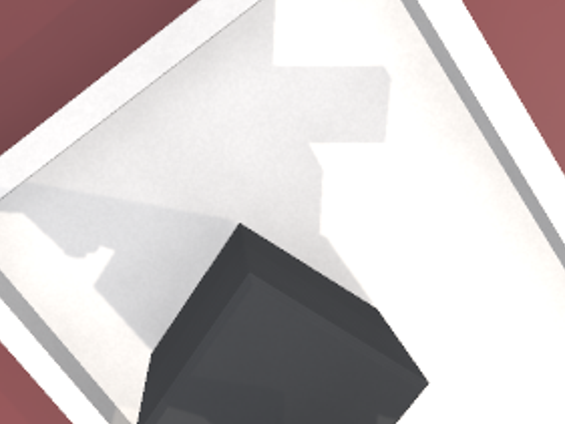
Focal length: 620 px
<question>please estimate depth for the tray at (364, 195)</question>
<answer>approx. 13.1 cm</answer>
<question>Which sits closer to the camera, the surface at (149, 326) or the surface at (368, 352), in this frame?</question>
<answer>the surface at (368, 352)</answer>
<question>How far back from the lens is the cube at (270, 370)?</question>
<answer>approx. 9.9 cm</answer>
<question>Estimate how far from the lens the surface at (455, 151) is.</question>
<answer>approx. 13.1 cm</answer>
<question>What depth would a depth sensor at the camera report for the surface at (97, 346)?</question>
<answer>approx. 13.2 cm</answer>
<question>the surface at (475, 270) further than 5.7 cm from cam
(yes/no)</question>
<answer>yes</answer>
